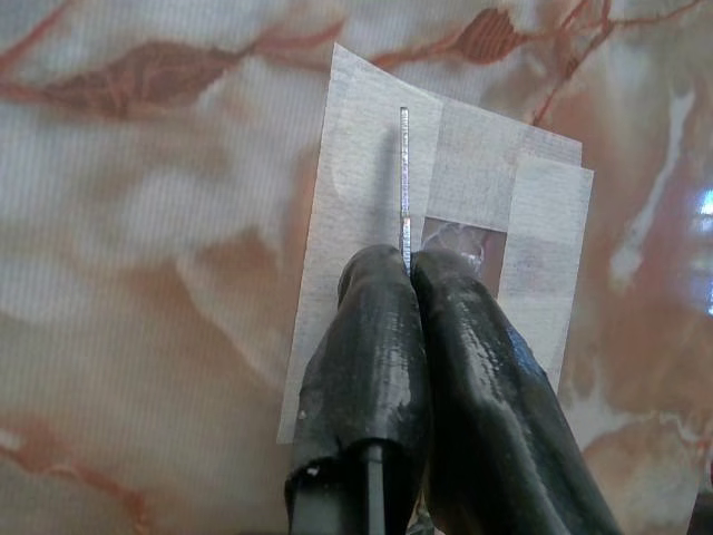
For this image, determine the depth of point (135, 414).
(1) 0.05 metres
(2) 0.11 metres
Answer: (2)
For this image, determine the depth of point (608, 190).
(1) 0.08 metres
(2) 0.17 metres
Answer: (2)
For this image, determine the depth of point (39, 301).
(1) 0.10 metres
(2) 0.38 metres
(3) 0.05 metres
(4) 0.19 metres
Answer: (1)
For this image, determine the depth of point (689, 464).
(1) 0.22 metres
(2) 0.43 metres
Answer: (1)
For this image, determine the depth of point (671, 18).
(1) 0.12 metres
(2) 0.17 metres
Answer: (2)
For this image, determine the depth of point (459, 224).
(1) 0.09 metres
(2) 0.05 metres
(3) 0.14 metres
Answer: (3)
